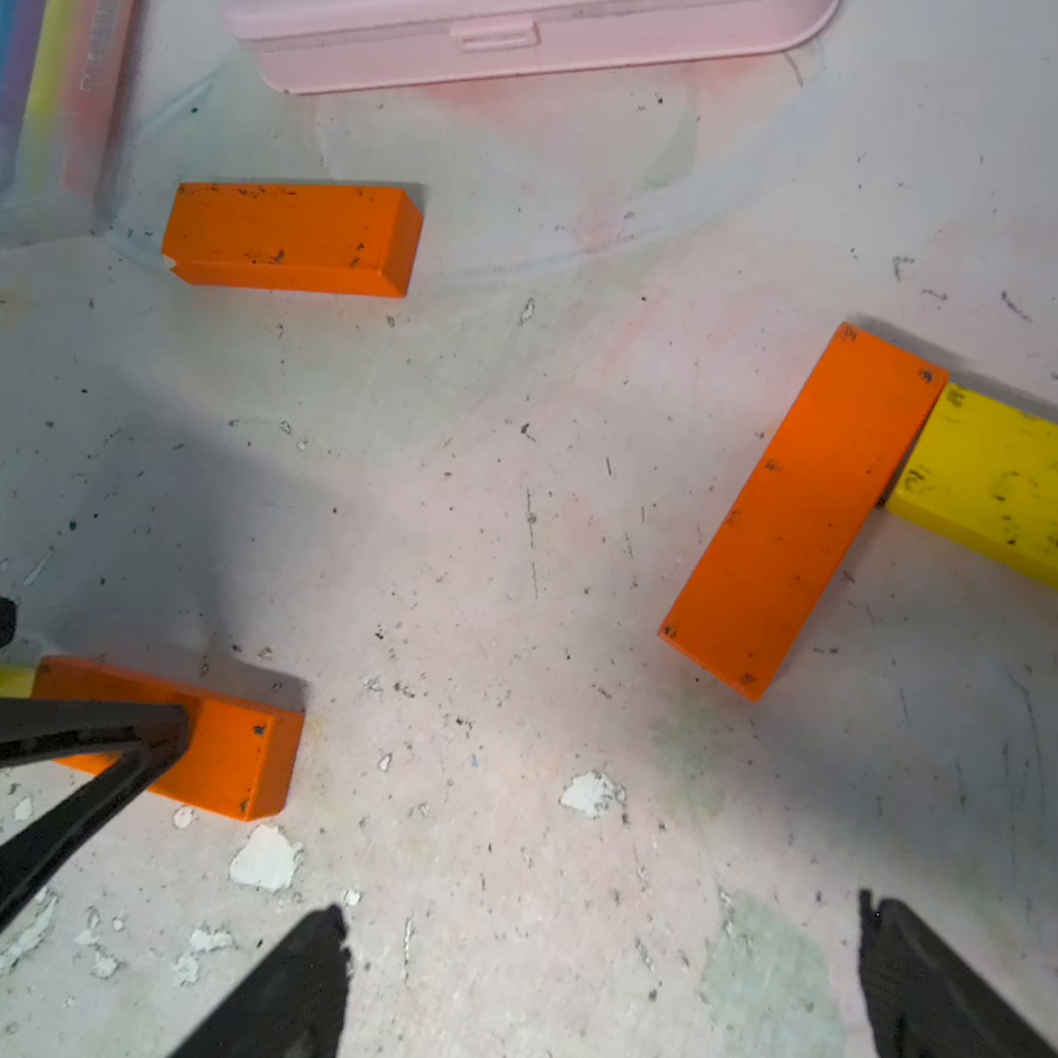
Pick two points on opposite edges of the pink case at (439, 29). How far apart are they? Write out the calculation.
True span ≈ 18.8 cm
Edge pixels: (230, 29), (820, 29)
Span in pixels = 820 - 230 = 590 px
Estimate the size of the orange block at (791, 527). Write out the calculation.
True span ≈ 8.8 cm
Edge pixels: (706, 669), (898, 349)
Span in pixels = sqrt((898 - 706)^2 + (669 - 349)^2) = 373 px
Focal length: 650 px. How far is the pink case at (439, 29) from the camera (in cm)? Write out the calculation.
Distance = focal length * true span / span in pixels = 650 * 18.8 / 590 = 20.7 cm
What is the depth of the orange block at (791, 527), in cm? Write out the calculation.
Distance = focal length * true span / span in pixels = 650 * 8.8 / 373 = 15.3 cm
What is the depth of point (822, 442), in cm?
16.1
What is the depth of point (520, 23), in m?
0.195
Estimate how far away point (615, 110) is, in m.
0.211
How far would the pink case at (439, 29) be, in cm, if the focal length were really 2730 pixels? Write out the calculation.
Distance = focal length * true span / span in pixels = 2730 * 18.8 / 590 = 87.0 cm
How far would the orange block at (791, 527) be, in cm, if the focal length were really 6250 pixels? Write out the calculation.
Distance = focal length * true span / span in pixels = 6250 * 8.8 / 373 = 147.5 cm
